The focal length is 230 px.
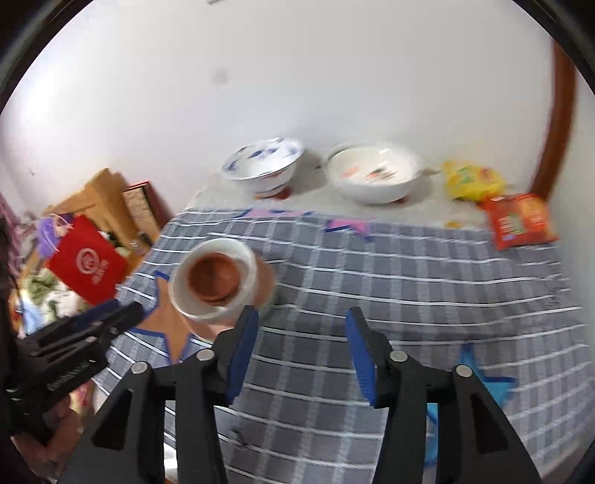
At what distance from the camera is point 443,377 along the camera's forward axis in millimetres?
61

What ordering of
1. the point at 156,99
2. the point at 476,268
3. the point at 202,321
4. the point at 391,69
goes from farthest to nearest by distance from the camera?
1. the point at 156,99
2. the point at 391,69
3. the point at 476,268
4. the point at 202,321

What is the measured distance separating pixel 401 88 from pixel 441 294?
417 millimetres

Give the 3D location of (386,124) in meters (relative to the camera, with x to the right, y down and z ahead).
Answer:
(0.192, -0.293, 0.436)

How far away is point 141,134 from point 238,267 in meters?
0.631

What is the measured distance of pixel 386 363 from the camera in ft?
0.238

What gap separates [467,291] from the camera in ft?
0.905

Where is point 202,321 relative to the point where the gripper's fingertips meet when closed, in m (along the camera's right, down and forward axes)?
(-0.119, 0.043, 0.117)

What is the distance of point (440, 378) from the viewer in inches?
2.40

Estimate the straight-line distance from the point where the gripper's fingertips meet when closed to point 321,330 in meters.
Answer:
0.155

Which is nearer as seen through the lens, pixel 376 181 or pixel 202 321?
pixel 202 321

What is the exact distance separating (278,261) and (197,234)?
0.194m

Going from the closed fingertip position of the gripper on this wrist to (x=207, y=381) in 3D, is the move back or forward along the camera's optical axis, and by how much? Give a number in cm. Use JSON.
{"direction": "back", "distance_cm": 6.7}

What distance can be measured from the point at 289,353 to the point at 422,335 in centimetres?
16.8

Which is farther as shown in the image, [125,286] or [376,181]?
[376,181]

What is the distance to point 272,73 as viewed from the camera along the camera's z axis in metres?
0.387

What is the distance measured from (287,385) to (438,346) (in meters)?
0.193

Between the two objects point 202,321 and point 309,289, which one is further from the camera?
point 309,289

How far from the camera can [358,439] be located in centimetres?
18.5

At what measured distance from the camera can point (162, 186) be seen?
67.9 centimetres

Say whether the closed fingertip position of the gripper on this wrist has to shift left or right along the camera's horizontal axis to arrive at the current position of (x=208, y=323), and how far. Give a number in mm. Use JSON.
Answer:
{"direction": "left", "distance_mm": 114}

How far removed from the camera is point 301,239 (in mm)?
383

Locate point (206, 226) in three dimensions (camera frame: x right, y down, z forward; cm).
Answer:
(-19.6, -5.5, 44.2)

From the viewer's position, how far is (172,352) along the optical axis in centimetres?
27.9

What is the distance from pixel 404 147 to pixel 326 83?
0.772ft

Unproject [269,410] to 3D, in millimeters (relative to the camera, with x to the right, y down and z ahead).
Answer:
(-38, 182, 220)

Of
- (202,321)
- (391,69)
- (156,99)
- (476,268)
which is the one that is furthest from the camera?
(156,99)
